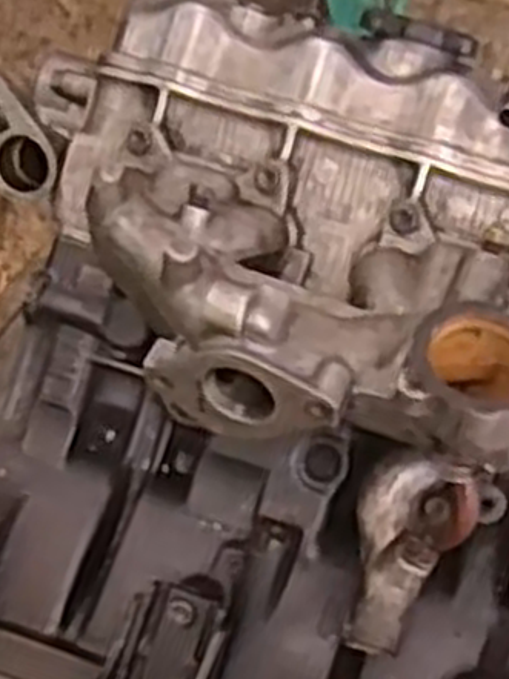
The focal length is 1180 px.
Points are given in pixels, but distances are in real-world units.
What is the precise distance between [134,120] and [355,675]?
316 millimetres

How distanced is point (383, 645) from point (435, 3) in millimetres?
1196

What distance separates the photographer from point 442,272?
1.848 ft

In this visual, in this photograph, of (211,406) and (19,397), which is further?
(19,397)

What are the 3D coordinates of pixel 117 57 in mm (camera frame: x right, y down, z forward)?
(-72, -150, 647)

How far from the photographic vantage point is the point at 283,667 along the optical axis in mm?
589

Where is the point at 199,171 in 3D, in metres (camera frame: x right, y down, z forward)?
(-0.027, -0.085, 0.610)

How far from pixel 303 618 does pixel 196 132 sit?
262 mm

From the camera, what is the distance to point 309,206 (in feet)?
2.040

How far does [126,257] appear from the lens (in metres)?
0.572

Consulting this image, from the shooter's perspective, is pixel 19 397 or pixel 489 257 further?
pixel 19 397

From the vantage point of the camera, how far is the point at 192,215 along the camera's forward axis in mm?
568

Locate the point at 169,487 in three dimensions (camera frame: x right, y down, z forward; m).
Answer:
(-0.045, 0.080, 0.632)

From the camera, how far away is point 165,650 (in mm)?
578

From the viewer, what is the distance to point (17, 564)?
0.627 metres

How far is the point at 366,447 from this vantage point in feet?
1.997

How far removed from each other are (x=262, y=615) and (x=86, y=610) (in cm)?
9.7

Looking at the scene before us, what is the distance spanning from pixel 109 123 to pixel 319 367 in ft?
0.699

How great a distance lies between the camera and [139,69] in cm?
64.1

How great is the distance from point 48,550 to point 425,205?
0.882 ft
